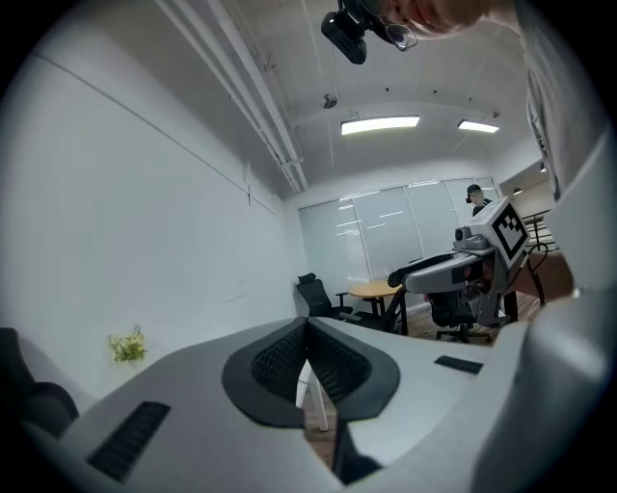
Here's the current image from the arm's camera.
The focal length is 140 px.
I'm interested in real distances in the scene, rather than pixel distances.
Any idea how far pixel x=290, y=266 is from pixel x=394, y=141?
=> About 338.5 centimeters, straight-line.
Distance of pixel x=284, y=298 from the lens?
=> Its depth is about 193.2 centimeters.
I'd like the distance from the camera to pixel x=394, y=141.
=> I'd estimate 243.5 centimeters.
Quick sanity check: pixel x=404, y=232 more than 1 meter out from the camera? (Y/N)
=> Y.
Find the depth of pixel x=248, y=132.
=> Close to 170.4 centimeters.
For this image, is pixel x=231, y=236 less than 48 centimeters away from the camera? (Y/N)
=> N.
